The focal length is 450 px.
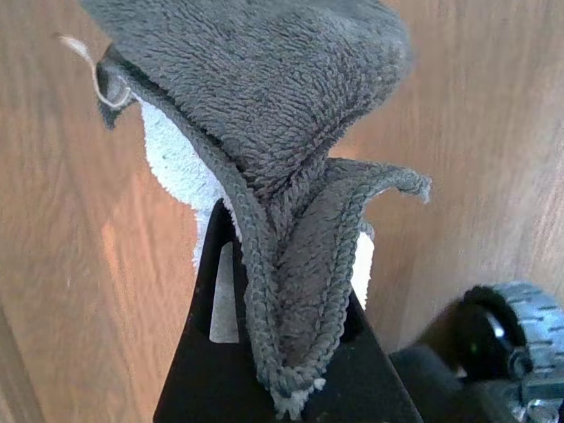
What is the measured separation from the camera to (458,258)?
57.9cm

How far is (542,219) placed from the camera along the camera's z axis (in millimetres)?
570

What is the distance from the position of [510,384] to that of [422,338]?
0.676ft

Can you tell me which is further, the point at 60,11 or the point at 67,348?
the point at 67,348

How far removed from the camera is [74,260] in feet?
1.593

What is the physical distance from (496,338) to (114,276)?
0.428 meters

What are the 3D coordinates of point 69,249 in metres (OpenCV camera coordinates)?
(-0.239, 0.042, 0.478)

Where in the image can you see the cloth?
(266, 76)

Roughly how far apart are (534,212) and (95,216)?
1.648 feet

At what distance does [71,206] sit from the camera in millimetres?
455

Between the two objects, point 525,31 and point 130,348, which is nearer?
point 525,31

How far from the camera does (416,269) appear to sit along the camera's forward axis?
22.70 inches

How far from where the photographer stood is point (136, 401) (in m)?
0.610

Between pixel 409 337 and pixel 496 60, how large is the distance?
0.358m

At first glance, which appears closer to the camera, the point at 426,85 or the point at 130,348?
the point at 426,85

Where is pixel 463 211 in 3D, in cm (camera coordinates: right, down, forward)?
(20.4, 0.1, 54.8)

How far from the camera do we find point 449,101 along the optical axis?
480 millimetres

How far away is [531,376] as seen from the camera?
43.6 cm
